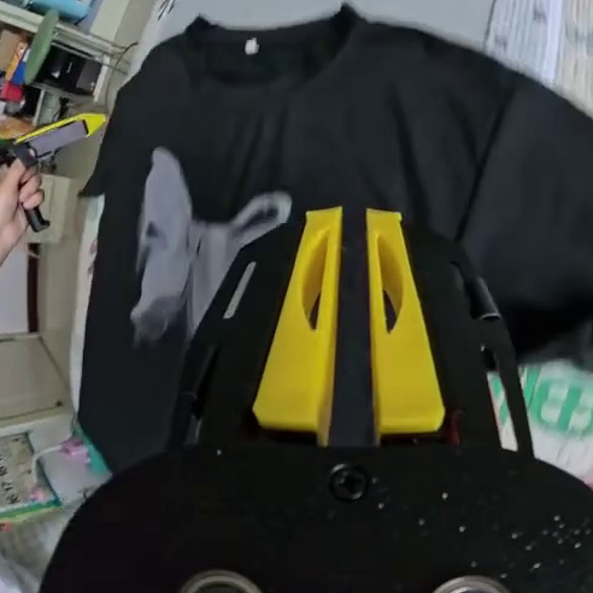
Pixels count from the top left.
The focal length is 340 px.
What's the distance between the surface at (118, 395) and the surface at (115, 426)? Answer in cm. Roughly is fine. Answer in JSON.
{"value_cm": 8}
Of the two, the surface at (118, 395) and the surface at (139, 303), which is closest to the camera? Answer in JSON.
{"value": "surface at (139, 303)"}
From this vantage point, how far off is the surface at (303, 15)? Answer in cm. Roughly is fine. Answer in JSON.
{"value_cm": 29}
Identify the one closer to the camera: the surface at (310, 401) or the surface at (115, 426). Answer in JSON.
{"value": "surface at (310, 401)"}
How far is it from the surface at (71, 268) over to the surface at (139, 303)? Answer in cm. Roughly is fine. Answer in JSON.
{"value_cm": 194}
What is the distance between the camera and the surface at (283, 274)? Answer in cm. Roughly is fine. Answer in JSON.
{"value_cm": 9}
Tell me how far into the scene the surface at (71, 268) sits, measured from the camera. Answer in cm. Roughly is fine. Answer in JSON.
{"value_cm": 198}
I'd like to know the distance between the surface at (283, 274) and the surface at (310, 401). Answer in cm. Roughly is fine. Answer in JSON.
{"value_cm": 4}
